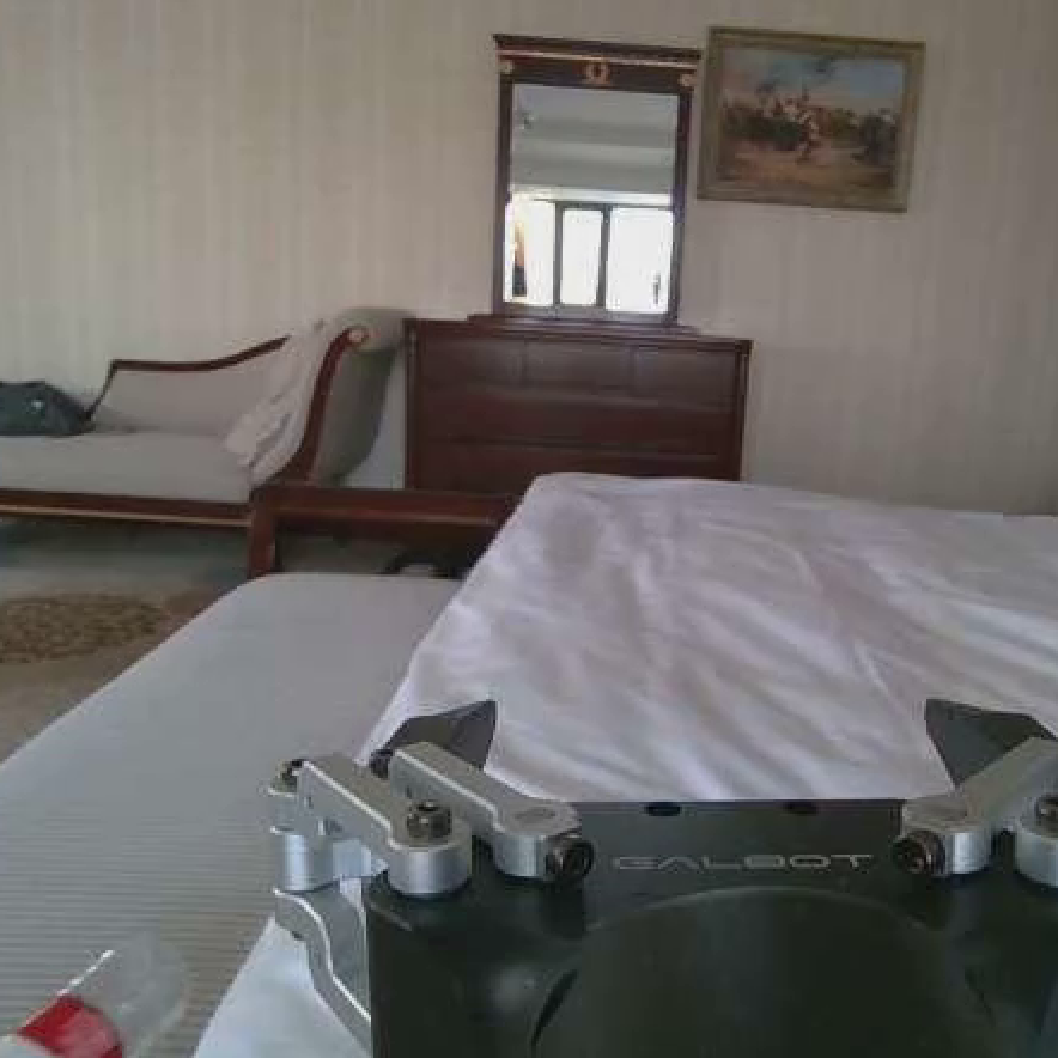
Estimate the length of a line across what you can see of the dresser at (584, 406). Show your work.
Physical size ≈ 113.6 cm
Edges: (408, 406), (745, 406)
Size in the image = 745 - 408 = 337 px
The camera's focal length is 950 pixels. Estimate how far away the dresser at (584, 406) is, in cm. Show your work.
Distance from the camera = focal length × physical size / size in the image = 950 × 113.6 / 337 = 320.2 cm
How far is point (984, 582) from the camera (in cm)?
117.2
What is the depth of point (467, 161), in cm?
346.1
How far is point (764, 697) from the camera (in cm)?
80.9
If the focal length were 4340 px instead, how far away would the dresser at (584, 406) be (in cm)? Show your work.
Distance from the camera = focal length × physical size / size in the image = 4340 × 113.6 / 337 = 1463.0 cm
